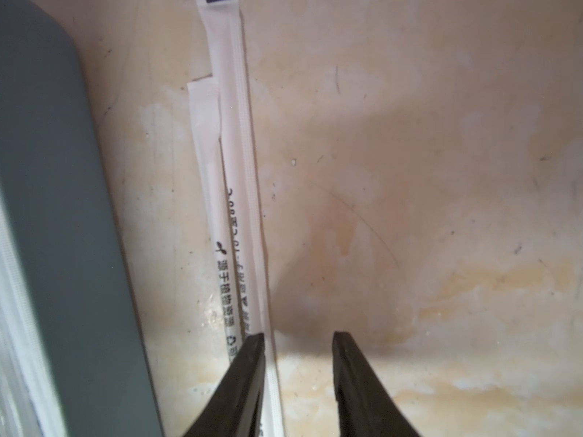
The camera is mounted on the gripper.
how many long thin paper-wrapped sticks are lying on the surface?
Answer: Two
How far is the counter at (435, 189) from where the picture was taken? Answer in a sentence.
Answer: In camera coordinates, the counter at (435, 189) has a depth of 9.5cm.
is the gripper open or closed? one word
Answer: Open
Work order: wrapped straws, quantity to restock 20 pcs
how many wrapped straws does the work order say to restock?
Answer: 20 pcs
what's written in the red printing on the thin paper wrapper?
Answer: The printing is black, not red
